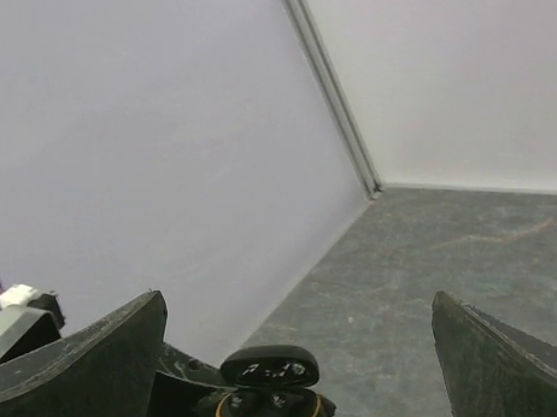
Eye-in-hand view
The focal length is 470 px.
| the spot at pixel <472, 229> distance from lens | 72.8 centimetres |
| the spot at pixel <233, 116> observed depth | 80.8 centimetres |
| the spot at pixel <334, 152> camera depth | 96.1 centimetres |
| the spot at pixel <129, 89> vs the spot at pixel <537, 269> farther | the spot at pixel <129, 89> |
